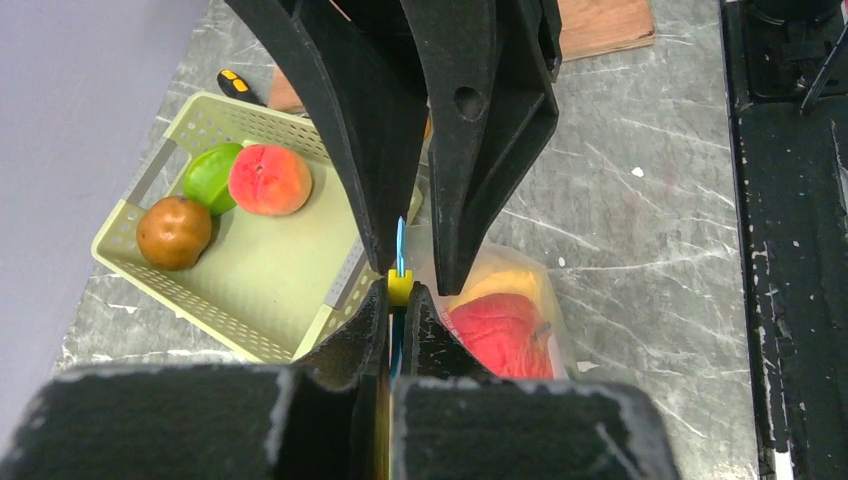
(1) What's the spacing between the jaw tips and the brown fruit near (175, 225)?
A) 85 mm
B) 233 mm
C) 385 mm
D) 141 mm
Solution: C
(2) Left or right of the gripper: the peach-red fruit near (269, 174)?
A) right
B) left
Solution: B
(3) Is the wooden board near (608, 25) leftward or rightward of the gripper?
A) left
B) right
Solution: B
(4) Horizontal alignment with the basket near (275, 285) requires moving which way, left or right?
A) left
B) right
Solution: A
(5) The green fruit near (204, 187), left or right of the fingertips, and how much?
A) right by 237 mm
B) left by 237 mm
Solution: B
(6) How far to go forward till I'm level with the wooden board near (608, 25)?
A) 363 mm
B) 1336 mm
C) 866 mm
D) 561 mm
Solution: A
